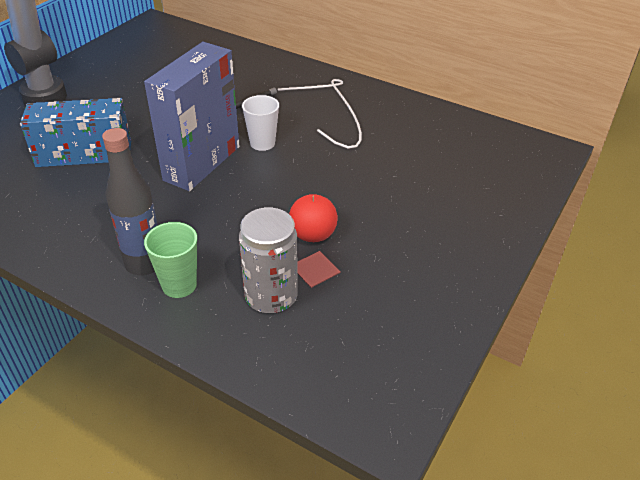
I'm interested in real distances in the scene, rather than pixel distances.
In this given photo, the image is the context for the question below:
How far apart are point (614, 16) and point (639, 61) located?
2172 mm

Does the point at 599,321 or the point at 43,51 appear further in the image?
the point at 599,321

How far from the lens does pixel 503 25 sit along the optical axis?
1274 mm

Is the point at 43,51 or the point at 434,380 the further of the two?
the point at 43,51

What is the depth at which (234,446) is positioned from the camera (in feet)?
5.356

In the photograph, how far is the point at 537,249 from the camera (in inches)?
41.29

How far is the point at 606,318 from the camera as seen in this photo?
1.946m

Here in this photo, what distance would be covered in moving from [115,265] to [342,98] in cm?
59.4

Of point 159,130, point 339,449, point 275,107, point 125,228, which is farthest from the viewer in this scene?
point 275,107

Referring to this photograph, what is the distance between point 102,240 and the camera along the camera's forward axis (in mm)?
1049

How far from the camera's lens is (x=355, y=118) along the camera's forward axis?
1302mm

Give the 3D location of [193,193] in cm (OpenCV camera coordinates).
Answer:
(-21.5, -7.9, 113.6)

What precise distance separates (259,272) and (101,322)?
0.788 ft

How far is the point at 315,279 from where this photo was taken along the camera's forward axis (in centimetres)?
99.2

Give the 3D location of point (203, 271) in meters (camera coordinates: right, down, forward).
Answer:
(-0.175, 0.047, 1.003)

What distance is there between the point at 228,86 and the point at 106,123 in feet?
0.716

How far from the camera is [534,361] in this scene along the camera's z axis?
1.831 meters

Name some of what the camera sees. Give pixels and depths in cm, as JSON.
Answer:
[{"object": "tile", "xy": [316, 269], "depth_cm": 100.7}, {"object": "jar", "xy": [269, 259], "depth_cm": 86.5}]
